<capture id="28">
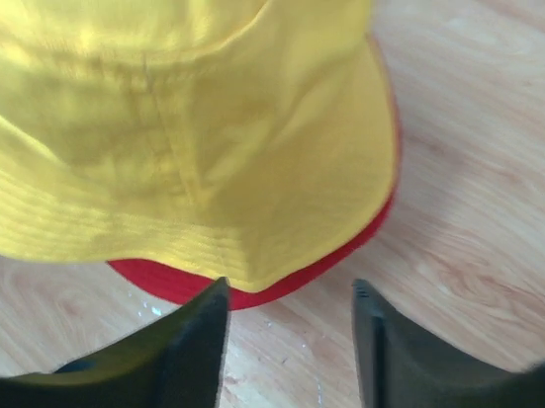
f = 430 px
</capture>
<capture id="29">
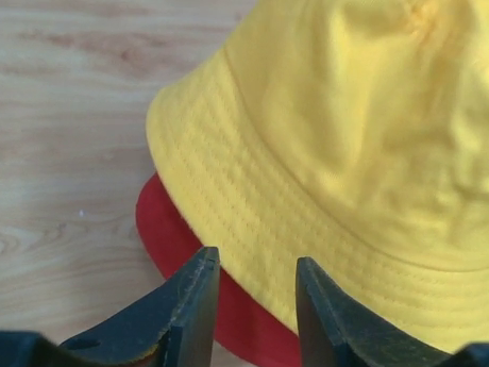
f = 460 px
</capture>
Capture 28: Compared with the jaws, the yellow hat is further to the left in the image.
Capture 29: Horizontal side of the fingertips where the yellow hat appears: right
